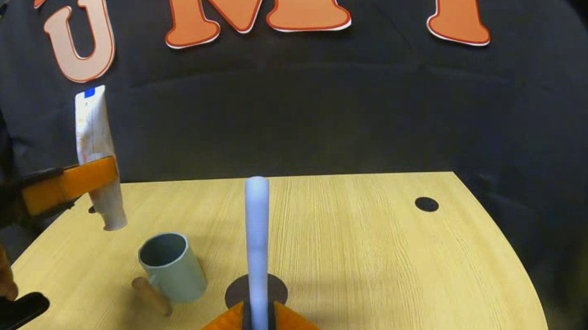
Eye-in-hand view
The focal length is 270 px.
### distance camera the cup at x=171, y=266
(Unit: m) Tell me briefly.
About 0.265 meters.

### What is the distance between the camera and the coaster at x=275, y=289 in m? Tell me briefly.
Somewhere near 0.318 meters.

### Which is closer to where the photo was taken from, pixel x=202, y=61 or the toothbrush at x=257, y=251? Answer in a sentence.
It looks like the toothbrush at x=257, y=251 is nearer.

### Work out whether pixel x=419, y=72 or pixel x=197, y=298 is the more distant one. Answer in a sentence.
I'd go with pixel x=419, y=72.

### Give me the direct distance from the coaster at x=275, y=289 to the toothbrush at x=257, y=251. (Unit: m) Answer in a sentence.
My estimate is 0.247 meters.

